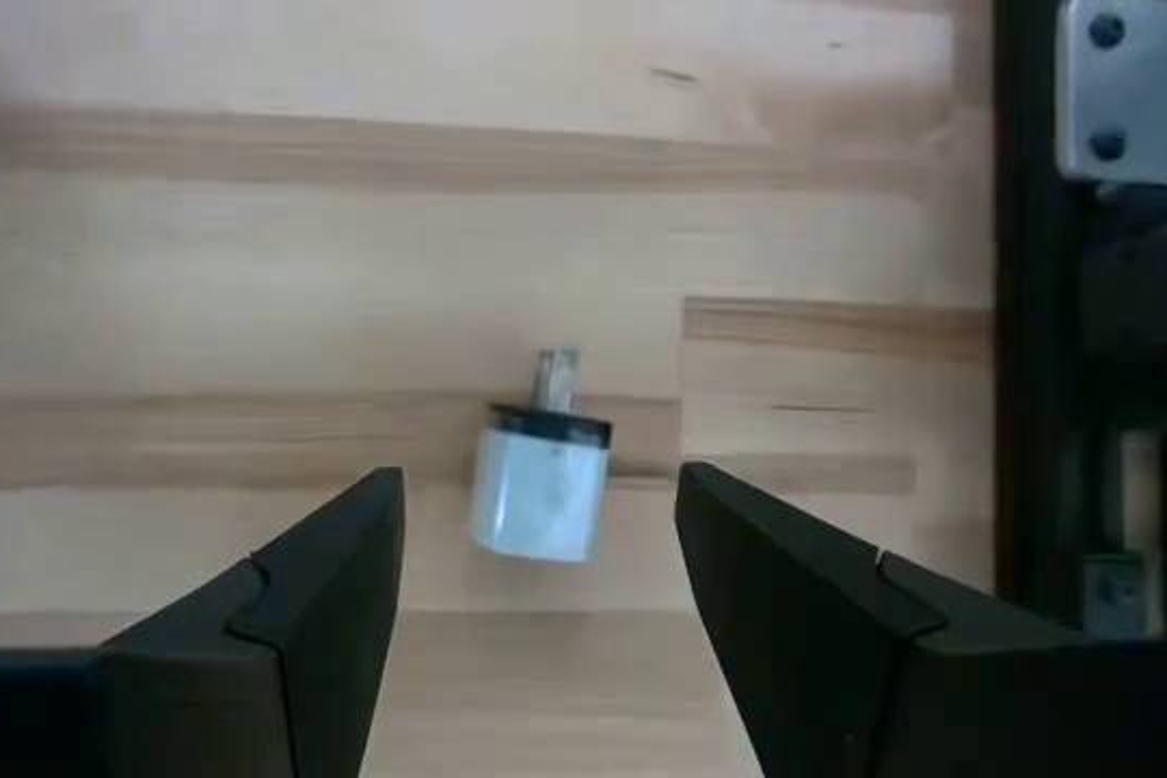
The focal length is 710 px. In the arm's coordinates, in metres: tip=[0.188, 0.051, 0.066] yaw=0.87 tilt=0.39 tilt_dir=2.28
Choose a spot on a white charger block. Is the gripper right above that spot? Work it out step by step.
White charger block: pixel (541, 472)
Going straight down, the gripper lands at: (525, 475)
Error right in the image ≈ 0.004 m
Error up in the image ≈ 0.000 m
Image right, in the arm's axes = (cos(yaw), sin(yaw)) = (cos(0.87), sin(0.87)) = (0.645, 0.764)
Image up, in the arm's axes = (-sin(yaw), cos(yaw)) = (-0.764, 0.645)
Move = error right · image right + error up · image up = 0.004 · (0.645, 0.764) + 0.000 · (-0.764, 0.645) = (0.003, 0.003) m
New position = tip + move = (0.188, 0.051) + (0.003, 0.003) = (0.191, 0.054) m
Distance to move = √(0.003² + 0.003²) = 0.004 m
Lined up (within 0.02 m)? 0.004 < 0.02, so yes
